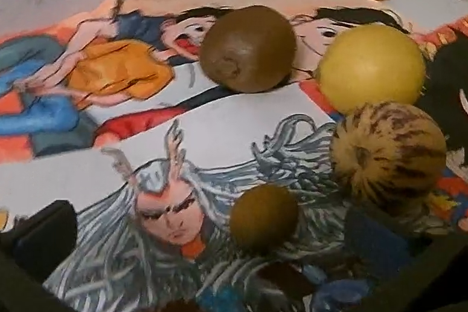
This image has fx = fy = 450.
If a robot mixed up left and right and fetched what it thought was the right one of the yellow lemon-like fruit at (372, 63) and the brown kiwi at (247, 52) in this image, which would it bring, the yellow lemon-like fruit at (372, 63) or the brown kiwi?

the brown kiwi

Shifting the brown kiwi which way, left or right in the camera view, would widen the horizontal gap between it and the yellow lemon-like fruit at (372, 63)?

left

